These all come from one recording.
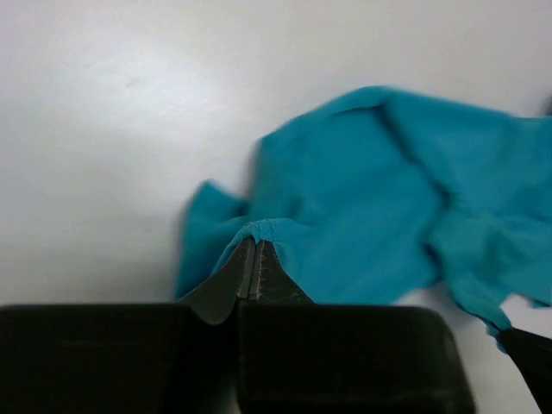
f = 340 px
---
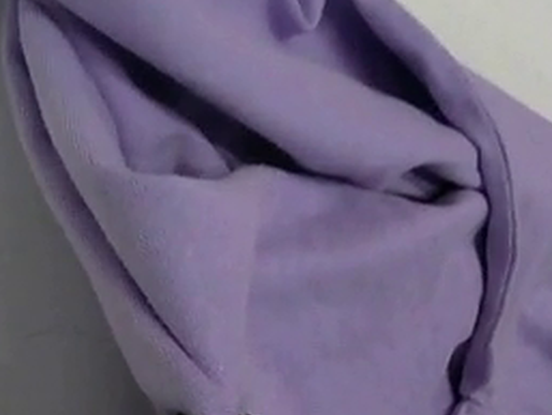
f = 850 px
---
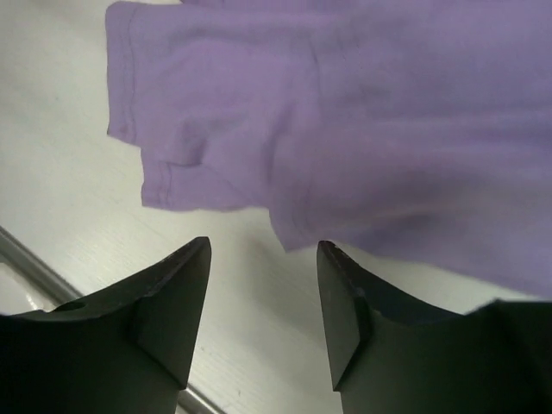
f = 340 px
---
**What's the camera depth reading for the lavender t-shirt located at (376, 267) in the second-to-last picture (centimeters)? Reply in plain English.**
I'd estimate 24.7 cm.

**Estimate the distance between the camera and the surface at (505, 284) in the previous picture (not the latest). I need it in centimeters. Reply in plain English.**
Estimated at 28.2 cm.

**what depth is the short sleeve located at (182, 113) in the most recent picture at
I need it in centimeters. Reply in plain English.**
The depth is 18.3 cm.

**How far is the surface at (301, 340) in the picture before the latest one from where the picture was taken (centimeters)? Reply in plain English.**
I'd estimate 23.5 cm.

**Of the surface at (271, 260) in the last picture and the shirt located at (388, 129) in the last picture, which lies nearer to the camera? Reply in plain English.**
The shirt located at (388, 129) in the last picture is the nearer one.

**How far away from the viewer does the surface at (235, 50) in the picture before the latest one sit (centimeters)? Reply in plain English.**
It's about 21.3 cm away.

